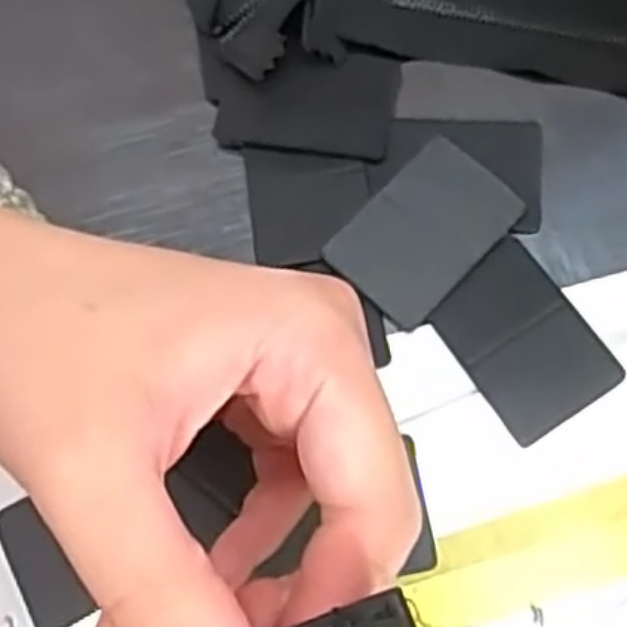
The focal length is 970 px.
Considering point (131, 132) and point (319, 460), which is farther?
point (131, 132)

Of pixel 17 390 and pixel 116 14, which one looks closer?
pixel 17 390

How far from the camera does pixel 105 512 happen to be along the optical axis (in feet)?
0.547

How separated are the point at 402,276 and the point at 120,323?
0.354 feet

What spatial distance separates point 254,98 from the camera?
0.294 metres

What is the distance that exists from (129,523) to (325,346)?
0.152 feet

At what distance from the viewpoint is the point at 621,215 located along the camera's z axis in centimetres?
27.5

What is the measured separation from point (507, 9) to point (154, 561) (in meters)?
0.206

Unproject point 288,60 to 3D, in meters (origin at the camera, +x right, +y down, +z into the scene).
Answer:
(-0.007, -0.077, 0.292)

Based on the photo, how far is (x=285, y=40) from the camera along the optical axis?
291 millimetres

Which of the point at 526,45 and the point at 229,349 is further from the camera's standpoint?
the point at 526,45

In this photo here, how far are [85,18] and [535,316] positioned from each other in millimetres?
177

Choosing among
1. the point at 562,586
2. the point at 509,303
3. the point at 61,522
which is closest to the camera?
the point at 61,522

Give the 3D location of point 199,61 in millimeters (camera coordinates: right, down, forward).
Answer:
(-36, -79, 305)

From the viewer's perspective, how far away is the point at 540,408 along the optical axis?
0.257 meters

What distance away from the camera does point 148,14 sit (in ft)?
1.038

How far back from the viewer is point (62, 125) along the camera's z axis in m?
0.306

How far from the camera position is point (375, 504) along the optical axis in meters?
0.181

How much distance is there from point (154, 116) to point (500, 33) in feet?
0.363

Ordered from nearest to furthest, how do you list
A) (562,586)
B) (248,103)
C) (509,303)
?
(562,586)
(509,303)
(248,103)

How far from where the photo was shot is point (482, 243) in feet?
0.894

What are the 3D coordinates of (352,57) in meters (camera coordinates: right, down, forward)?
(0.012, -0.079, 0.296)
